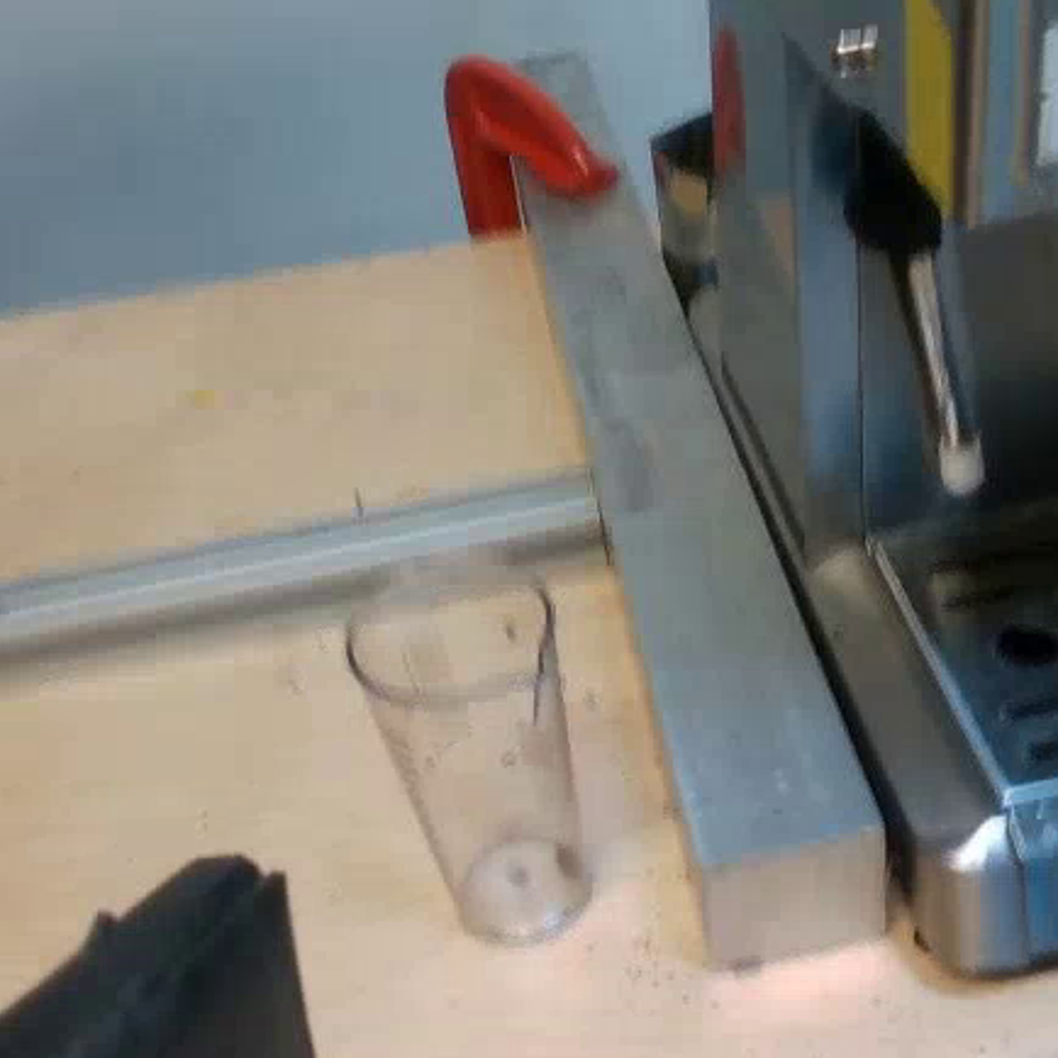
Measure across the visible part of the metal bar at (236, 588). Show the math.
Physical span ≈ 2.8 cm
Endpoints: (228, 543), (243, 619)
Apparent span = √((243 - 228)² + (619 - 543)²) = 77 px
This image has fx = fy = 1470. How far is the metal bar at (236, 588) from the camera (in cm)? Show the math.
Distance = focal length · physical span / apparent span = 1470 · 2.8 / 77 = 53.5 cm
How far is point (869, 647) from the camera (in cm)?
42.9
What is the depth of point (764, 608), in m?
0.447
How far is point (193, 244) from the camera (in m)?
1.216
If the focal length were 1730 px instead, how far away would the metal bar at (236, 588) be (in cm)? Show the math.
Distance = focal length · physical span / apparent span = 1730 · 2.8 / 77 = 62.9 cm
